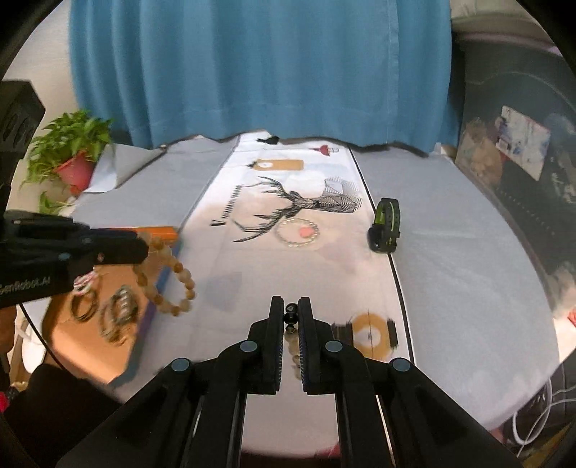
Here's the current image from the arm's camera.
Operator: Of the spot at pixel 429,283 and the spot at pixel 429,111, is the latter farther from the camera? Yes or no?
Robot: Yes
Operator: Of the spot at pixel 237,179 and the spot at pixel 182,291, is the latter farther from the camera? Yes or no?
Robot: No
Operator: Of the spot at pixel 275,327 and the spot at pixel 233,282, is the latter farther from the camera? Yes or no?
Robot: Yes
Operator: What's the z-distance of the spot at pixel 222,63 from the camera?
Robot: Roughly 42.4 cm
